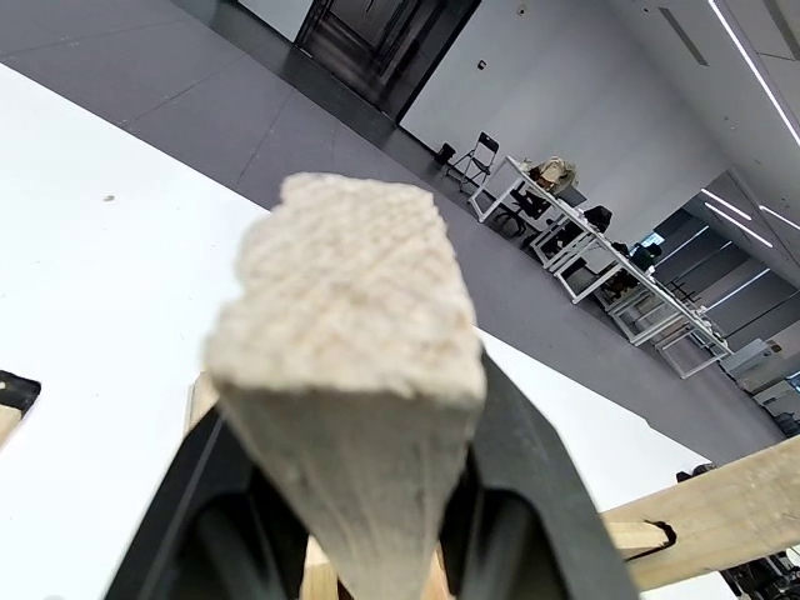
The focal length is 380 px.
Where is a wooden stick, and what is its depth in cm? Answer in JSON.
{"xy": [343, 361], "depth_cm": 4.5}
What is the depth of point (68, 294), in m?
0.240
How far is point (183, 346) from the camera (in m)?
0.260
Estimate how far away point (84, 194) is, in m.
0.304
